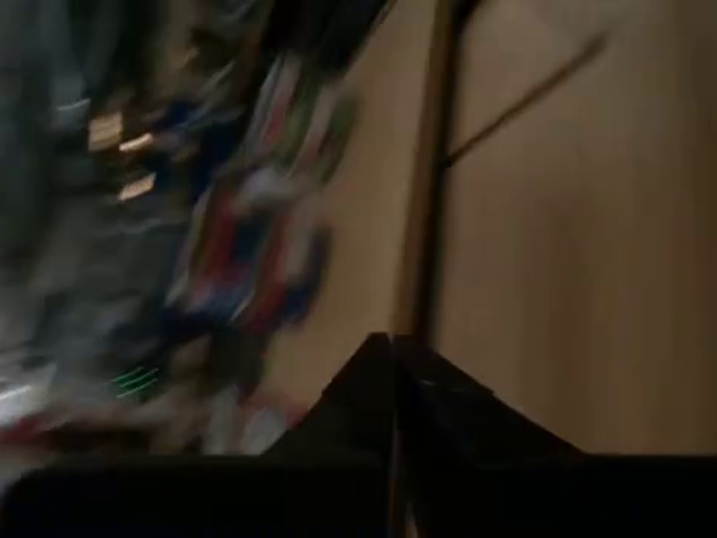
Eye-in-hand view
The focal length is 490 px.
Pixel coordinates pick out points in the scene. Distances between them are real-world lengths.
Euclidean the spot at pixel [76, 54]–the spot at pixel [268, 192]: 444.5 centimeters
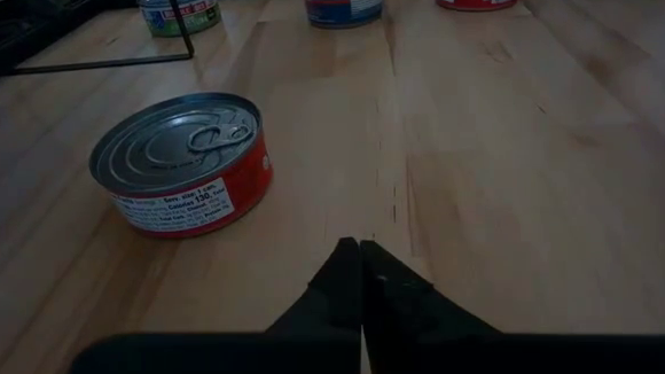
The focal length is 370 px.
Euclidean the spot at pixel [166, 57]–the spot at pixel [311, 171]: 23.9 centimeters
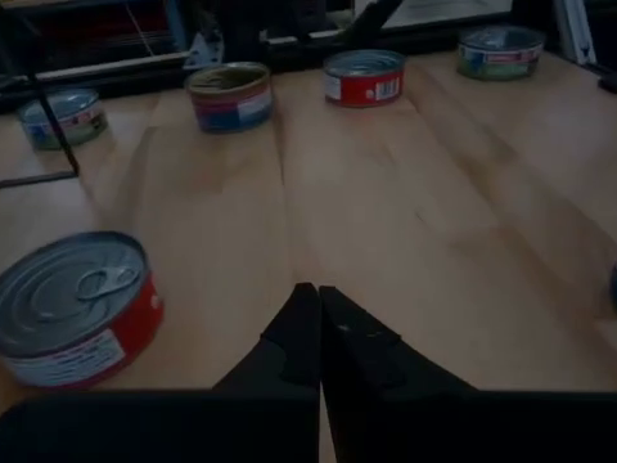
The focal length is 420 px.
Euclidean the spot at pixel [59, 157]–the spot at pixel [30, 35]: 321.3 centimeters
